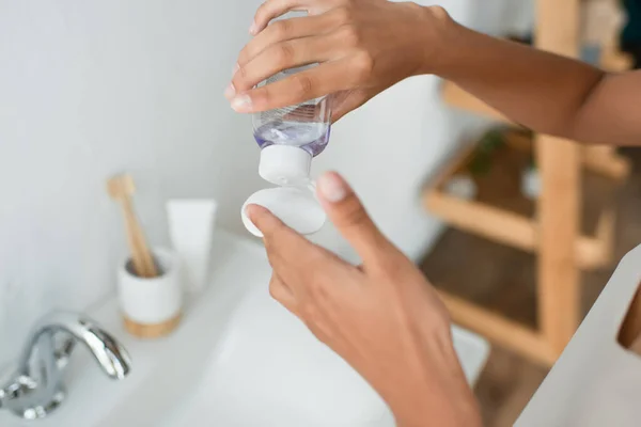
Depth to the ceramic toothbrush holder, please.
A. 218 centimeters
B. 110 centimeters
Answer: B.
Depth to the white tube, please.
A. 117 centimeters
B. 249 centimeters
Answer: A.
Depth to the surface at (470, 56), please.
A. 13 centimeters
B. 96 centimeters
C. 25 centimeters
D. 49 centimeters
Answer: B.
Depth to the toothbrush at (131, 225), please.
A. 110 centimeters
B. 176 centimeters
Answer: A.
